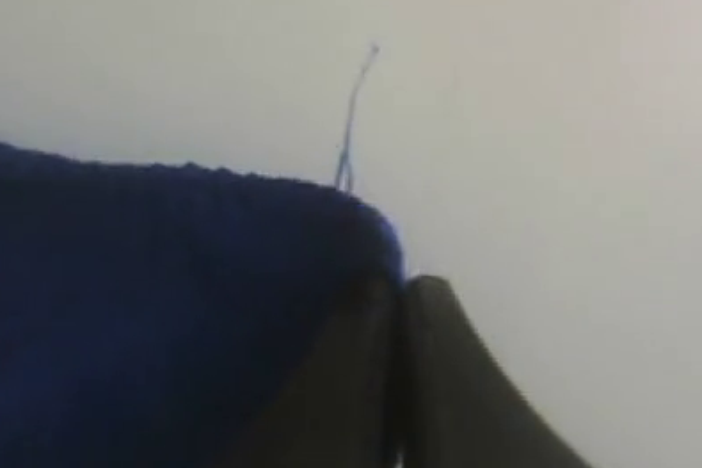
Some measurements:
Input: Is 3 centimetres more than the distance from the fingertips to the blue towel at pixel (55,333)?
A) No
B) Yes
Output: A
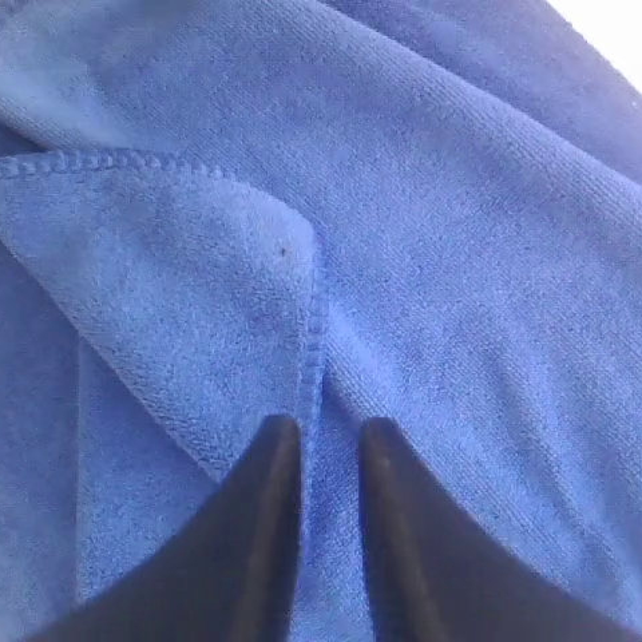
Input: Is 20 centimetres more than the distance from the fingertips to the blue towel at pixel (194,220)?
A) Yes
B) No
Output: A
